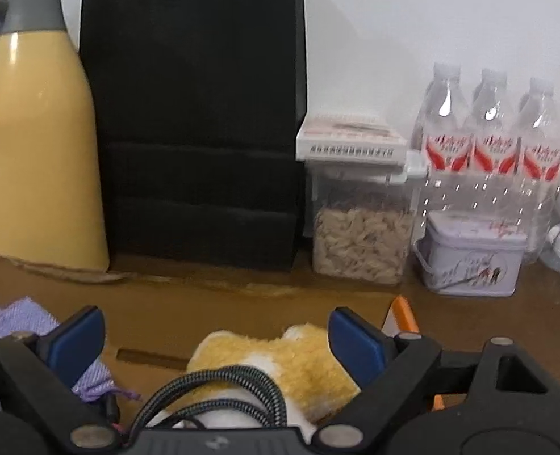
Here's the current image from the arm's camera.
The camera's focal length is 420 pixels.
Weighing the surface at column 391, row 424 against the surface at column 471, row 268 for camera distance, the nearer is the surface at column 391, row 424.
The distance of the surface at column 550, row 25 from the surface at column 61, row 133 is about 575 mm.
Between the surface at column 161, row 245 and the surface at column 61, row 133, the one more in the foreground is the surface at column 61, row 133.
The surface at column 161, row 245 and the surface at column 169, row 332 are 219 mm apart.
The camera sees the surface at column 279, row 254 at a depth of 439 mm.
